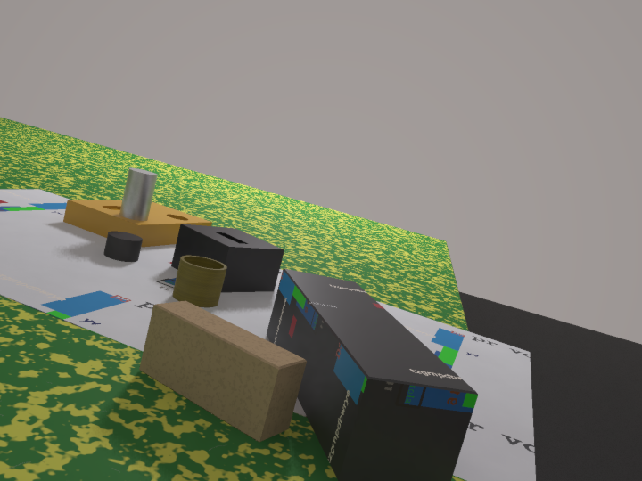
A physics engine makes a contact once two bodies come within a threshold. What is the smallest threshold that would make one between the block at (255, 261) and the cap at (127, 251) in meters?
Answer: 0.027
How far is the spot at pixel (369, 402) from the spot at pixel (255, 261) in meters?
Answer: 0.267
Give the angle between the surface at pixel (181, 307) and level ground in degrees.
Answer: 0
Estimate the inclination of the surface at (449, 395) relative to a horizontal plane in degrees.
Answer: 88
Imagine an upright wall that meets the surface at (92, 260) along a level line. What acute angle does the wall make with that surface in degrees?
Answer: 90
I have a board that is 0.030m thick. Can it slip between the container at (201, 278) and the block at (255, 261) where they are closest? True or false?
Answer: false
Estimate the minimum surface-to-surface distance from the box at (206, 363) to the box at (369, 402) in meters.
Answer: 0.013
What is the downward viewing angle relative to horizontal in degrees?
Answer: 9
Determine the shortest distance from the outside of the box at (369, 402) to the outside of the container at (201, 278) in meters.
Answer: 0.053
